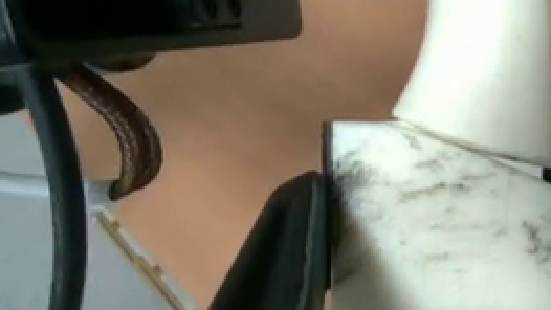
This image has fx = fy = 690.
Query: how far is it the spot at pixel (246, 145) to the spot at pixel (357, 239)
Report lengths in cm.
Result: 50.8
Query: the depth at the spot at pixel (510, 264) (cm)?
Result: 11.4
Query: Determine whether the spot at pixel (357, 239) is positioned farther from the camera than the spot at pixel (279, 86).
Result: no
Query: What is the distance between the camera and the spot at pixel (208, 24) (cm)?
Result: 14.2
Query: the spot at pixel (434, 252) further from lens than the spot at pixel (246, 145)
Result: no
